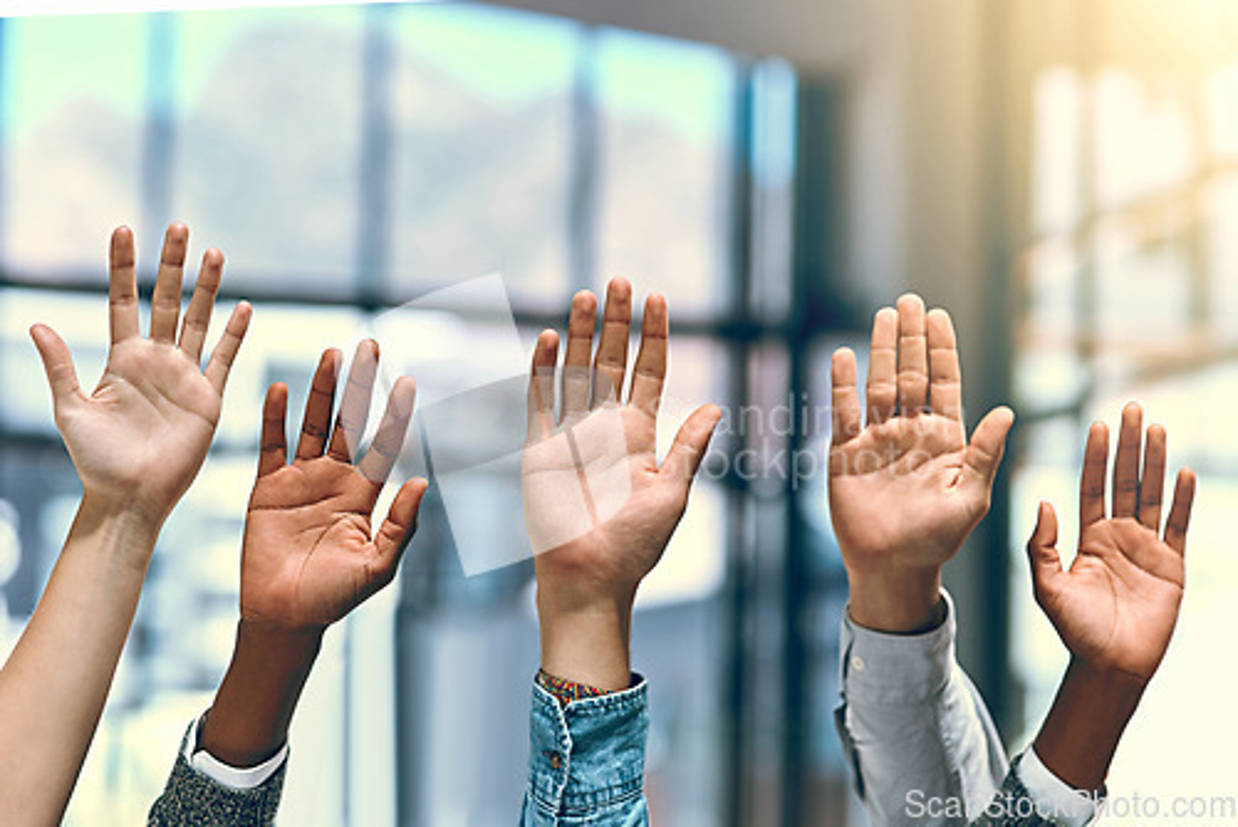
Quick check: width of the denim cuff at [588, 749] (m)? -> 0.084 metres
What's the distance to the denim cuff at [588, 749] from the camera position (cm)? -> 92.3 centimetres
